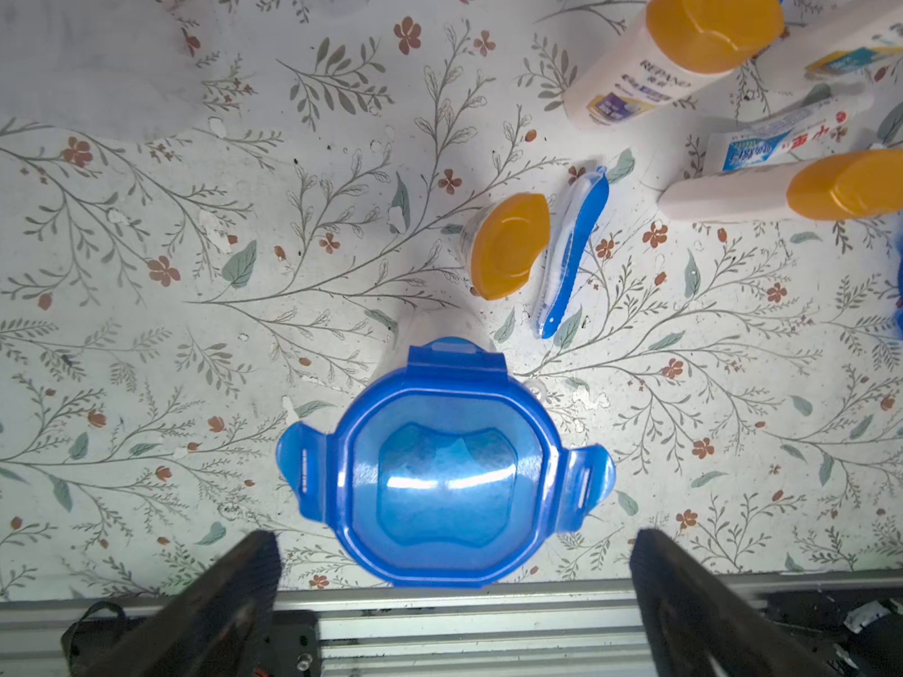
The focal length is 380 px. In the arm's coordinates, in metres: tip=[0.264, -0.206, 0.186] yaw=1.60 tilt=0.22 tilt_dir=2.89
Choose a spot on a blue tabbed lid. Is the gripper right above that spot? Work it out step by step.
Blue tabbed lid: pixel (446, 462)
Spot straight below the gripper: (460, 473)
Gap right in the image ≈ -0.005 m
Gap up in the image ≈ 0.003 m
Image right, in the arm's axes = (cos(yaw), sin(yaw)) = (cos(1.60), sin(1.60)) = (-0.029, 1.000)
Image up, in the arm's axes = (-sin(yaw), cos(yaw)) = (-1.000, -0.029)
Move = gap right × image right + gap up × image up = -0.005 × (-0.029, 1.000) + 0.003 × (-1.000, -0.029) = (-0.003, -0.005) m
Target = tip + move = (0.264, -0.206) + (-0.003, -0.005) = (0.261, -0.211) m
Length of the move = √((-0.003)² + (-0.005)²) = 0.006 m
Lined up (within 0.02 m)? 0.006 < 0.02, so yes
